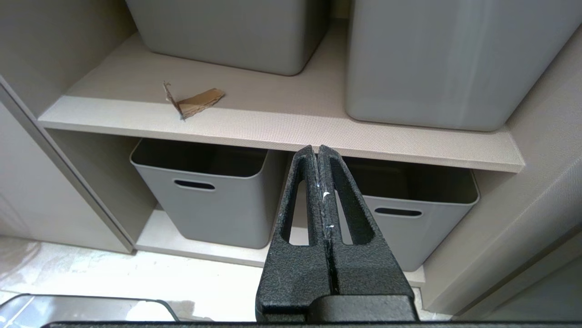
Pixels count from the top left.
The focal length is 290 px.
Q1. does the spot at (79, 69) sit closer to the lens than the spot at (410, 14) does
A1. Nope.

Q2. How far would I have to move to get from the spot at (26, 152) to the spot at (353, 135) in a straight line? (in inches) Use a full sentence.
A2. As the crow flies, the spot at (26, 152) to the spot at (353, 135) is 21.0 inches.

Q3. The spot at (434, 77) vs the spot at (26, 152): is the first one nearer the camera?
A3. Yep.

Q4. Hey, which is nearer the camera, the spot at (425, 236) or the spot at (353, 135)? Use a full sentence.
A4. Looking at the spot at (425, 236) and the spot at (353, 135), what sits nearer the lens is the spot at (353, 135).

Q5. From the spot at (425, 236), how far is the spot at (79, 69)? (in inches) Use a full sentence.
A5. The real-world distance between the spot at (425, 236) and the spot at (79, 69) is approximately 28.1 inches.

